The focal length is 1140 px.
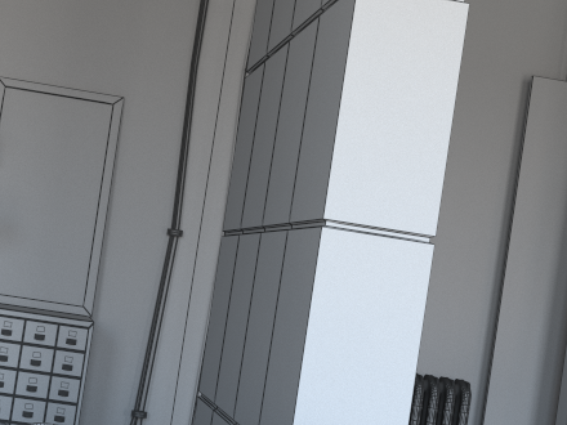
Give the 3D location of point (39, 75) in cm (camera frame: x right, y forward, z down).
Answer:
(-156, 720, -88)

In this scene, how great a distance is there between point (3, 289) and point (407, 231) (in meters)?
3.78

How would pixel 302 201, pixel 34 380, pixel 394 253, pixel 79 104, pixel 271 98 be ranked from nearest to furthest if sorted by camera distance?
1. pixel 394 253
2. pixel 302 201
3. pixel 271 98
4. pixel 34 380
5. pixel 79 104

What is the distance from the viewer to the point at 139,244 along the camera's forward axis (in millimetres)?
7298

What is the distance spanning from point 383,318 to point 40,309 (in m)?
3.66

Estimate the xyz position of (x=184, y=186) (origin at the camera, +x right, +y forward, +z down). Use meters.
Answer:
(-0.64, 7.38, -0.17)

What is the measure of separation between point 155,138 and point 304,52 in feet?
9.69

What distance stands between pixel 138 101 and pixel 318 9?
311 centimetres

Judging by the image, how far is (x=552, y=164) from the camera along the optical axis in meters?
7.73

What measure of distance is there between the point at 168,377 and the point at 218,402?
86.6 inches

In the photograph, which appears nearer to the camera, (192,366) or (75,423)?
(75,423)

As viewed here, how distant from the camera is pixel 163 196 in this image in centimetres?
734

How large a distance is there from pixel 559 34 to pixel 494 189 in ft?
3.76

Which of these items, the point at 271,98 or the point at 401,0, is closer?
the point at 401,0

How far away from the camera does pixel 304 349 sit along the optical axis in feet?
12.5

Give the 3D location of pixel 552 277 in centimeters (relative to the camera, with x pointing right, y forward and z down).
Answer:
(174, 770, 43)

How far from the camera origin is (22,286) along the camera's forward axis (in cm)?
699

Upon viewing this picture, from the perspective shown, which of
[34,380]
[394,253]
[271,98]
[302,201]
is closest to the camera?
[394,253]

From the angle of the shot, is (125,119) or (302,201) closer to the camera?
(302,201)

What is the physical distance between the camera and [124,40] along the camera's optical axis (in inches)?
288

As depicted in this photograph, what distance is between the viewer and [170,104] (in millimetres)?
7372

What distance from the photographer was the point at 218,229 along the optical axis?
7.41m

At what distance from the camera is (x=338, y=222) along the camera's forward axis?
12.6 ft
